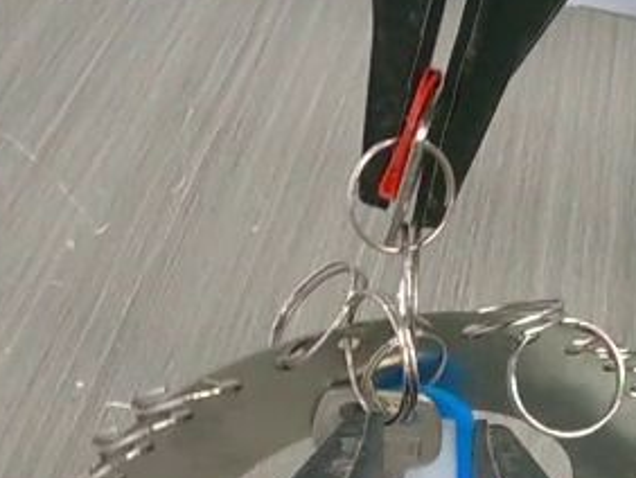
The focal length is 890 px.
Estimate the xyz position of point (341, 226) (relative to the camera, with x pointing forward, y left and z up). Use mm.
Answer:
(499, -14, 6)

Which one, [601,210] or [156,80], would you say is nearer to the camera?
[601,210]

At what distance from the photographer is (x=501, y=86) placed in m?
0.138

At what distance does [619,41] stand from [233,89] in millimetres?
264

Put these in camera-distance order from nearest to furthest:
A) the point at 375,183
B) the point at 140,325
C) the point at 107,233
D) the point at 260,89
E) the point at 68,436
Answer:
the point at 375,183
the point at 68,436
the point at 140,325
the point at 107,233
the point at 260,89

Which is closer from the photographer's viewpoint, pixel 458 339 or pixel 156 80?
pixel 458 339

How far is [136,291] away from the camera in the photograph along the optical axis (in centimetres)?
47.2

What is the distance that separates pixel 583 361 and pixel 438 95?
0.209ft

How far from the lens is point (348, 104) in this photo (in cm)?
56.1

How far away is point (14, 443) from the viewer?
16.46 inches

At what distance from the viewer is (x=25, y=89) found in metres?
0.570

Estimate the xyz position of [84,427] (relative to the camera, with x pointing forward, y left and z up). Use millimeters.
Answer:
(422, 108, -89)

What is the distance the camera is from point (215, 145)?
0.540 m

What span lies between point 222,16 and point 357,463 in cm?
53.4

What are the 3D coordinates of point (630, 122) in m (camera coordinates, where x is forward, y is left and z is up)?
(0.552, -0.199, 0.074)

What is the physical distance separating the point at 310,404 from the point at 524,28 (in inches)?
3.12

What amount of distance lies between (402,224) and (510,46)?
1.35 inches

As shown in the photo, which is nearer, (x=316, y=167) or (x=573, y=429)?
(x=573, y=429)

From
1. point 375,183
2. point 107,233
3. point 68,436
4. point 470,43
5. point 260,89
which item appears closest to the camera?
point 470,43

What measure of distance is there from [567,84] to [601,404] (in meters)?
0.439

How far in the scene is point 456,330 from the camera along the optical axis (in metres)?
0.167

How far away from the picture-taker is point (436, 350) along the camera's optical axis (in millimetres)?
167

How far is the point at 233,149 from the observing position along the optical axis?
53.7cm
